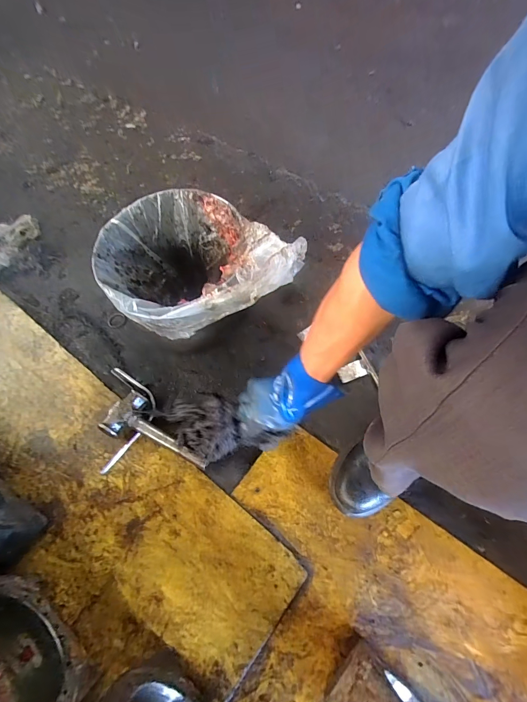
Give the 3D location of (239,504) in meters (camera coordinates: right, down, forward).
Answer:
(-0.042, 0.272, 0.580)

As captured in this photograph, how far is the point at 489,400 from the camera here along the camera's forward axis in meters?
0.159

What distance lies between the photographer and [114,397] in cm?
68.6

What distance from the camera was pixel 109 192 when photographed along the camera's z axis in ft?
3.258

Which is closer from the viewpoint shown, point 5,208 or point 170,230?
point 170,230

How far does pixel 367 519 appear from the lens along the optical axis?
1.826 feet

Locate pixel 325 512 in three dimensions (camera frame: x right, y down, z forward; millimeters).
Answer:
(108, 279, 568)

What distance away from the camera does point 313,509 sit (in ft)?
1.874

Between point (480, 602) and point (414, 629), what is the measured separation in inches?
4.22

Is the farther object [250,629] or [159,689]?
[250,629]

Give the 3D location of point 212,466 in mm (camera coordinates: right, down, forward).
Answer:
(-94, 215, 613)

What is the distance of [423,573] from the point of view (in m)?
0.514

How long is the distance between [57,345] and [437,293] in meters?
0.763

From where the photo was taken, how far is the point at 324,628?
496 mm

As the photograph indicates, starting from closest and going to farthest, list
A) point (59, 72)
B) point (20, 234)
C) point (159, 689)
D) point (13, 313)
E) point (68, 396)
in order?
1. point (159, 689)
2. point (68, 396)
3. point (13, 313)
4. point (20, 234)
5. point (59, 72)

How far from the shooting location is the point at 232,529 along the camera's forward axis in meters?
0.562

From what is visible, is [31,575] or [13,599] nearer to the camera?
[13,599]

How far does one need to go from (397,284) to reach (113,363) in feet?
2.026

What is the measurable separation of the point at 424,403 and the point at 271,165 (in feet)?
3.405

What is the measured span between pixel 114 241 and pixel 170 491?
1.603 feet

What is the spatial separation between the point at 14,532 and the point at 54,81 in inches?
60.50

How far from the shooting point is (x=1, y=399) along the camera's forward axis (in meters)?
0.696

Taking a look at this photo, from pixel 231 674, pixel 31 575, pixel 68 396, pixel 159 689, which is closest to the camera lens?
pixel 159 689
